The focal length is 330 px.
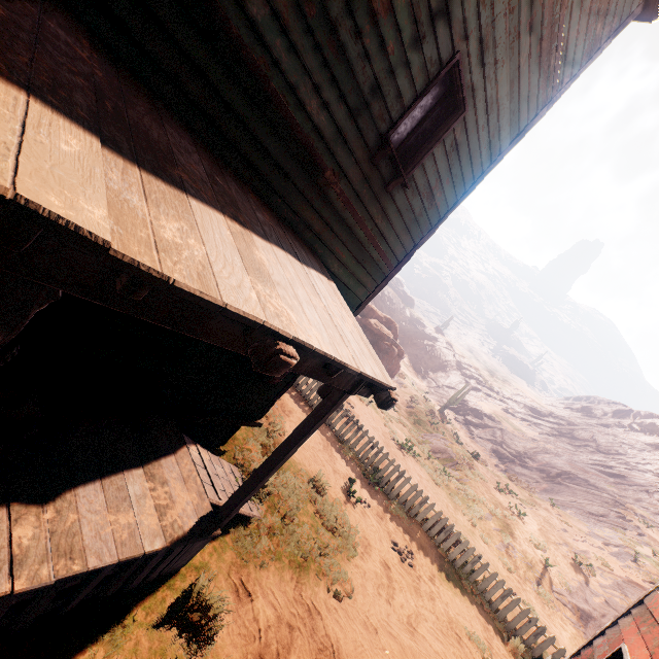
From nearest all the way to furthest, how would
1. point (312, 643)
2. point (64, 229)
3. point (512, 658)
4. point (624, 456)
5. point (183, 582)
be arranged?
point (64, 229), point (183, 582), point (312, 643), point (512, 658), point (624, 456)

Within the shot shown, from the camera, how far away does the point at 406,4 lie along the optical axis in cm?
334

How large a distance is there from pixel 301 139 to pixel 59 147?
2.91 meters

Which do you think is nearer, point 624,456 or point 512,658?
point 512,658

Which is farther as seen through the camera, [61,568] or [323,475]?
[323,475]

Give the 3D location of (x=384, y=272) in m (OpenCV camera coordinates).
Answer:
(1.01, -1.05, 6.06)

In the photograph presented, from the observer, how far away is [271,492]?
263 inches

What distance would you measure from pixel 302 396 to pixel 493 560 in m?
9.91

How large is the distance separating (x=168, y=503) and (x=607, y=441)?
5756cm

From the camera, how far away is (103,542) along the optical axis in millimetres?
2977

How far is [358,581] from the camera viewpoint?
6.57 m

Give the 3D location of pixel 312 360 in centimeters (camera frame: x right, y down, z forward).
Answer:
(-13, 24, 255)

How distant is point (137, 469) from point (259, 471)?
4.58 feet

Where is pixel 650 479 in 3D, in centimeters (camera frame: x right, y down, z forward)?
(3392, 1584, 3484)

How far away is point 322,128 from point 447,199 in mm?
3034

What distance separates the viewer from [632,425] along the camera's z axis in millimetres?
50625

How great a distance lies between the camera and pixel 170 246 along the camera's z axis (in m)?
1.36

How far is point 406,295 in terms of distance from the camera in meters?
67.8

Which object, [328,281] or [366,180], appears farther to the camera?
[366,180]

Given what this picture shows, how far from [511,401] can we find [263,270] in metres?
60.3

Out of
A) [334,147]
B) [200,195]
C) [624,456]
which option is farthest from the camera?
[624,456]

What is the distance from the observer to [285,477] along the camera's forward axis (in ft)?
24.0

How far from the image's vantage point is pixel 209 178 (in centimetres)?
240
